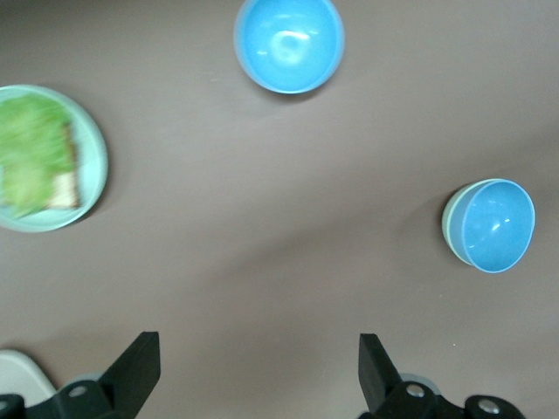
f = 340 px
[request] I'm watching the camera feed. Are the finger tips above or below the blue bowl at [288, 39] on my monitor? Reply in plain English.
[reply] In the picture, the finger tips are below the blue bowl at [288, 39].
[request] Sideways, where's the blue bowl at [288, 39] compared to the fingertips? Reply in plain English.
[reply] 1.9 centimetres right.
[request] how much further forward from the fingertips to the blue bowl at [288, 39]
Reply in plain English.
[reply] Looks like 33.7 centimetres.
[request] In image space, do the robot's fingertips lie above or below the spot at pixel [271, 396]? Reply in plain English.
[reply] In the image, the robot's fingertips are above the spot at pixel [271, 396].
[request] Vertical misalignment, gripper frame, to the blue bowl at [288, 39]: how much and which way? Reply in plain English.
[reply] Moving 27.9 centimetres up aligns it.
